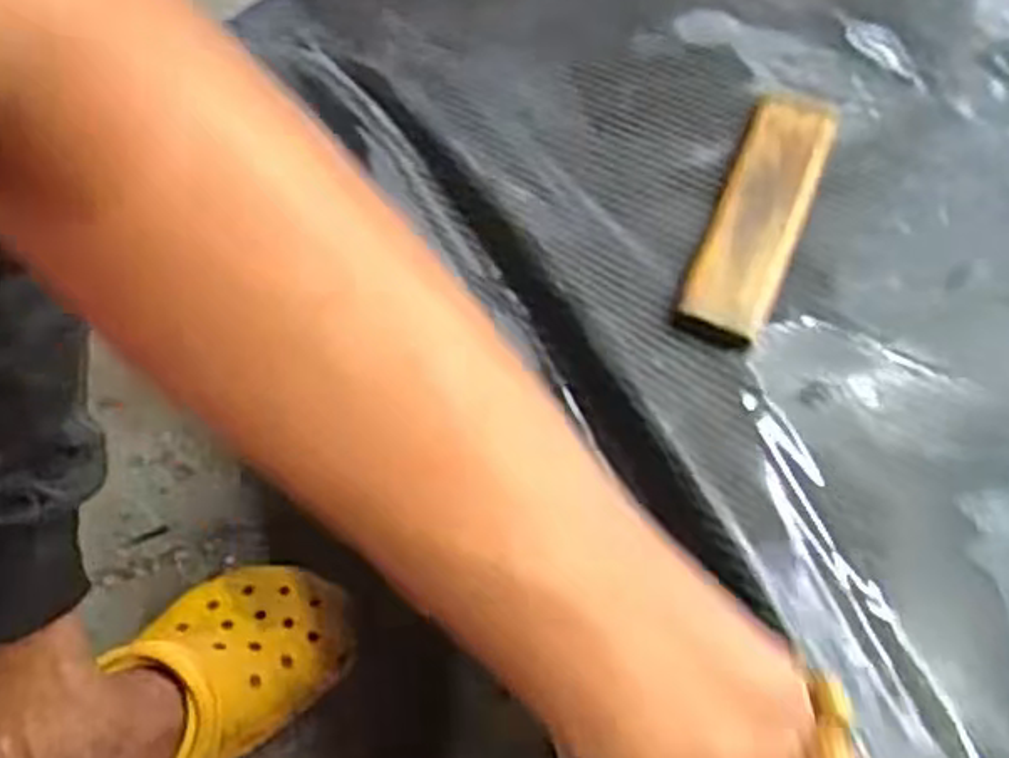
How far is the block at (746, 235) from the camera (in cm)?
50.0
